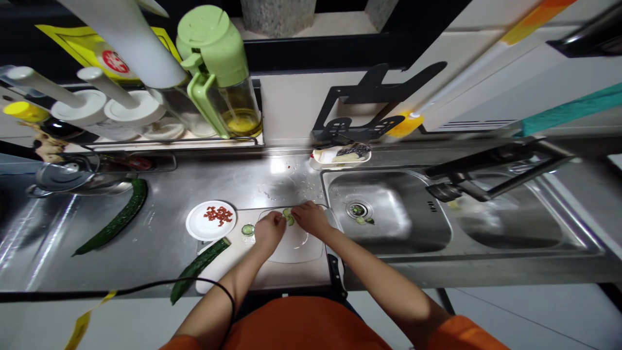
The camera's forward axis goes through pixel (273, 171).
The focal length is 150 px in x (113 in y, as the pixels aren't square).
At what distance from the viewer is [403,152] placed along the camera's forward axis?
569 millimetres

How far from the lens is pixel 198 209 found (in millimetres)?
481

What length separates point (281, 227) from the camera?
40.7 cm

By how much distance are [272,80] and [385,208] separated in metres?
0.752

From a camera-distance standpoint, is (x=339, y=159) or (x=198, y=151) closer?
(x=339, y=159)

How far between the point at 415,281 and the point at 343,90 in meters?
0.660

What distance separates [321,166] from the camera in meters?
0.531

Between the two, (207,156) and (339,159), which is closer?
(339,159)

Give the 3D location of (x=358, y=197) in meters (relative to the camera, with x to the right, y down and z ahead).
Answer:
(0.384, 0.155, 0.697)

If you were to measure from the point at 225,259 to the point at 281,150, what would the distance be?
486mm

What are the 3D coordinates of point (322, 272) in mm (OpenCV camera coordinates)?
(132, 357, 412)

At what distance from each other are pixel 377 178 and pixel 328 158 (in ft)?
1.093

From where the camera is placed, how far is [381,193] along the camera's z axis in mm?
678

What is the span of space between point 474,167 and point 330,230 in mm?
493

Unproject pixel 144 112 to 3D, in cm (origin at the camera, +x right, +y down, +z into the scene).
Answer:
(-18.6, -11.5, 22.3)

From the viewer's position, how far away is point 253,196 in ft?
1.691

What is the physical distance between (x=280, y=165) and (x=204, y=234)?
36.9 centimetres

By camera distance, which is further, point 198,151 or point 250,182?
point 198,151

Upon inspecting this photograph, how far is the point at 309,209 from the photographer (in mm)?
404

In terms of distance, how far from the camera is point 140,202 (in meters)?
0.506

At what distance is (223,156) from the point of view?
580 millimetres
